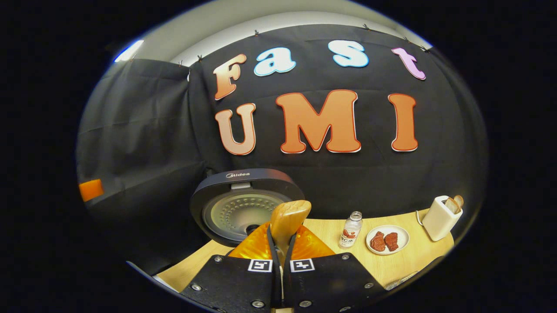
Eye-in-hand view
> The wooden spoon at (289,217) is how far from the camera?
From the look of it, the wooden spoon at (289,217) is 10 cm from the camera.
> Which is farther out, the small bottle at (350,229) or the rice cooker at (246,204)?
Ranking the small bottle at (350,229) and the rice cooker at (246,204) by depth, the farther comes out as the small bottle.
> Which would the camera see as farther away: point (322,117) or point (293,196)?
Depth comparison of point (322,117) and point (293,196): the farther is point (322,117).
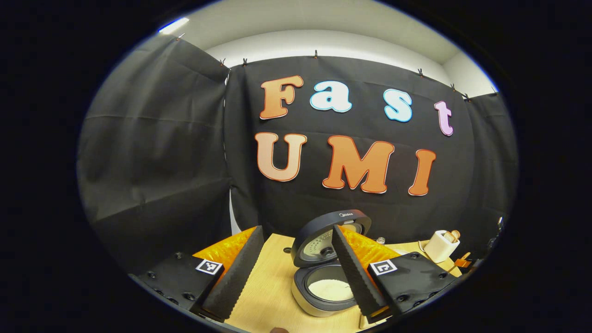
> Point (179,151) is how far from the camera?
From the look of it, point (179,151) is 56 cm from the camera.
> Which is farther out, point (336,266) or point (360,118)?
Ranking point (336,266) and point (360,118) by depth, the farther comes out as point (360,118).
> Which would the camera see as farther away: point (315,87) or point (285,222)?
Depth comparison of point (315,87) and point (285,222): the farther is point (285,222).
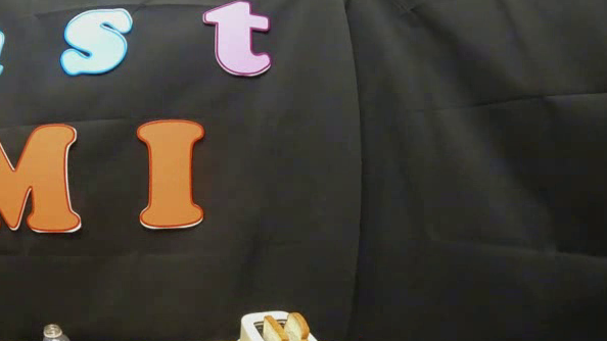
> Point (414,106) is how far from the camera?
From the look of it, point (414,106) is 86 cm from the camera.
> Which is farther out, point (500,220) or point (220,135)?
Ranking point (500,220) and point (220,135) by depth, the farther comes out as point (220,135).
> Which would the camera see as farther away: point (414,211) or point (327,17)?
Depth comparison of point (414,211) and point (327,17): the farther is point (327,17).
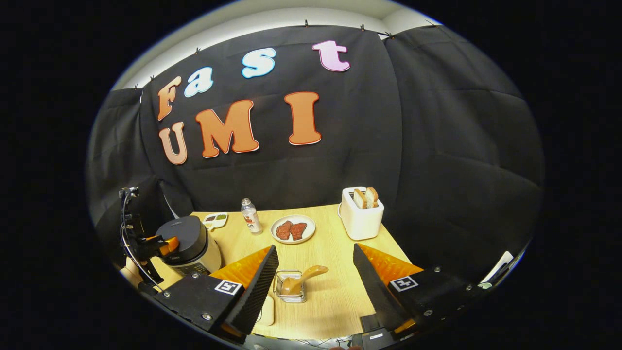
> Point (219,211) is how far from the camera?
From the look of it, point (219,211) is 90 cm from the camera.
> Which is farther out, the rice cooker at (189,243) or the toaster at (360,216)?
Ranking the rice cooker at (189,243) and the toaster at (360,216) by depth, the farther comes out as the toaster.
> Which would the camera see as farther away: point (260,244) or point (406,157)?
Depth comparison of point (260,244) and point (406,157): the farther is point (406,157).
